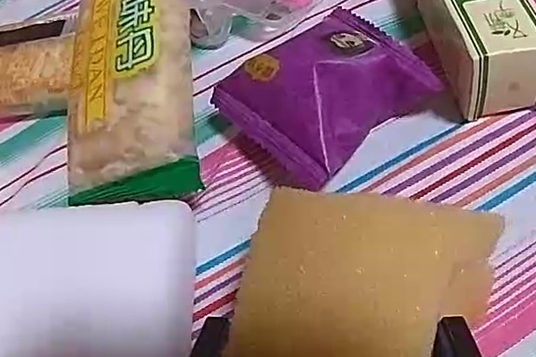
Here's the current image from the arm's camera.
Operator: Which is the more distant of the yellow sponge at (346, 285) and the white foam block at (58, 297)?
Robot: white foam block
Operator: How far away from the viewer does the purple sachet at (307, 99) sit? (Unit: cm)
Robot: 16.4
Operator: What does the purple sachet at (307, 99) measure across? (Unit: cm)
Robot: 4.0
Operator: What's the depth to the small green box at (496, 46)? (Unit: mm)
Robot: 160
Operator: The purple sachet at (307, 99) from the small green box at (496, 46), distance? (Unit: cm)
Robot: 6.0
